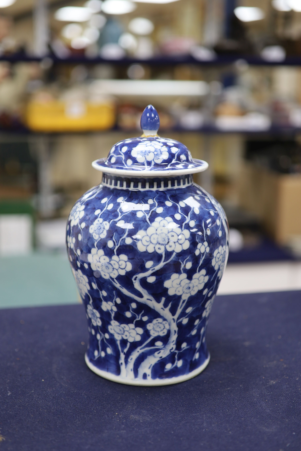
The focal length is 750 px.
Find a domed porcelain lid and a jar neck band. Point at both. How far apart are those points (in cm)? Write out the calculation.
Domed porcelain lid: pixel (150, 153), depth ≈ 79.5 cm
Jar neck band: pixel (146, 182), depth ≈ 79.4 cm
Gap in the image plane ≈ 3.1 cm
Depth gap = 79.5 − 79.4 = 0.1 cm
Distance = √(gap in the image plane² + depth gap²) = √(3.1² + 0.1²) = 3.1 cm
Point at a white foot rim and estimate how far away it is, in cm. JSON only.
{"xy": [144, 380], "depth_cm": 83.1}
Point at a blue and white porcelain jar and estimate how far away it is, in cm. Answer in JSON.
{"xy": [148, 260], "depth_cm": 76.7}
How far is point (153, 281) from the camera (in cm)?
77.4
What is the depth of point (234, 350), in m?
0.91
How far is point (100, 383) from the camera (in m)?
0.83
